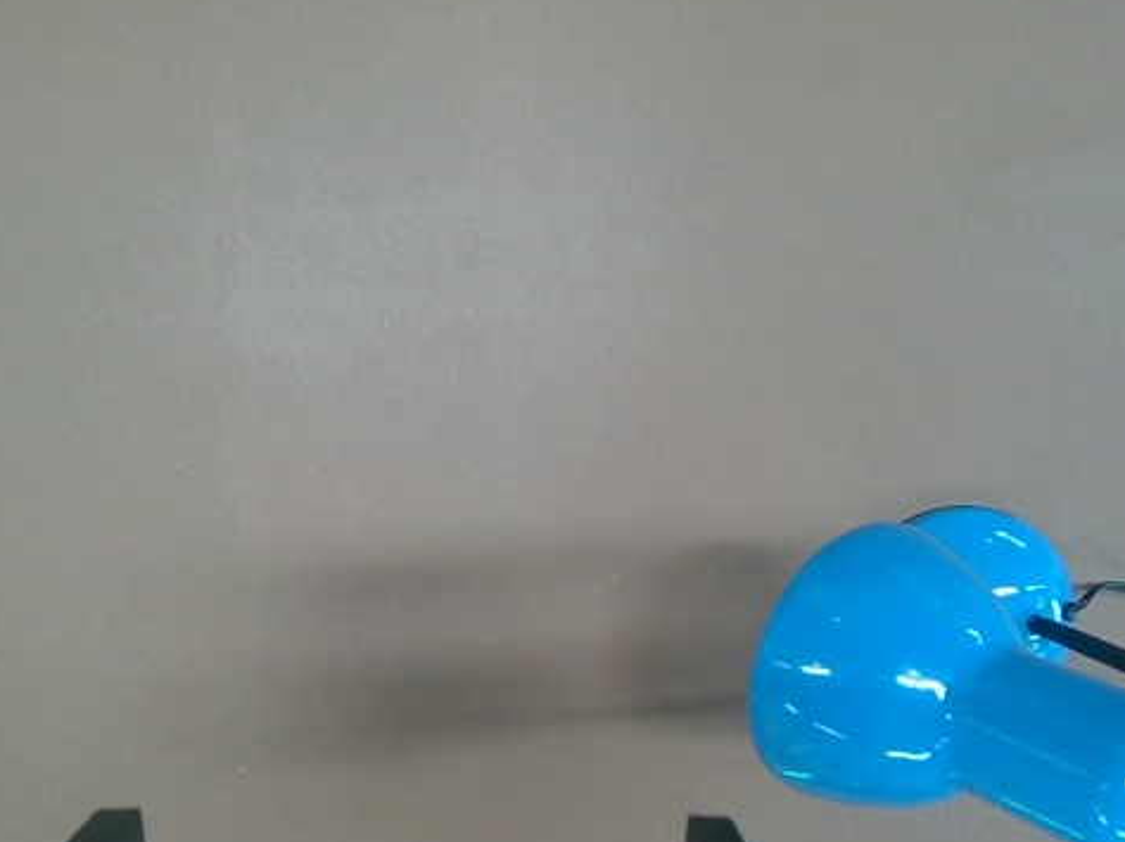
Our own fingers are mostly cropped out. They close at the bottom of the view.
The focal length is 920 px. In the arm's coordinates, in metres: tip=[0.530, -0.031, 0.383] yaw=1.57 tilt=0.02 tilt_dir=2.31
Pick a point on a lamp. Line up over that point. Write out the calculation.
Lamp: at (976, 703)
Where the gripper would land: (451, 535)
Error right in the picture ≈ 0.180 m
Error up in the picture ≈ -0.027 m
Picture right, in the arm's axes = (cos(yaw), sin(yaw)) = (cos(1.57), sin(1.57)) = (0.001, 1.000)
Picture up, in the arm's axes = (-sin(yaw), cos(yaw)) = (-1.000, 0.001)
Move = error right * picture right + error up * picture up = 0.180 * (0.001, 1.000) + (-0.027) * (-1.000, 0.001) = (0.027, 0.180) m
Goal = tip + move = (0.530, -0.031) + (0.027, 0.180) = (0.557, 0.149) m
Length of the move = sqrt(0.027^2 + 0.180^2) = 0.182 m
Lined up to begin with (within 0.02 m)? 0.182 >= 0.02, so no
